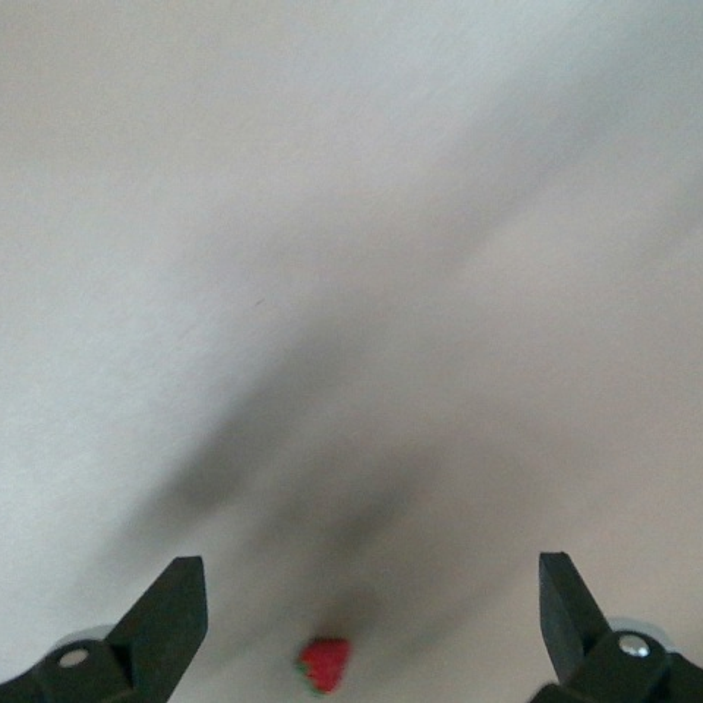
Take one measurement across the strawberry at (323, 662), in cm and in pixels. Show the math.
Physical size ≈ 3.2 cm
Endpoints: (299, 654), (344, 670)
Size in pixels = √((344 − 299)² + (670 − 654)²) = 48 px
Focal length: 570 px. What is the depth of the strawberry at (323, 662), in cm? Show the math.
Depth = focal length × physical size ÷ size in pixels = 570 × 3.2 ÷ 48 = 38.0 cm
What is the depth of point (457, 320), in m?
0.304
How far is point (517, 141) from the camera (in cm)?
27.2
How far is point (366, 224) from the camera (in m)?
0.284
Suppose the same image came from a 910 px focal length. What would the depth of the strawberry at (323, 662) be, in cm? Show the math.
Depth = focal length × physical size ÷ size in pixels = 910 × 3.2 ÷ 48 = 60.7 cm
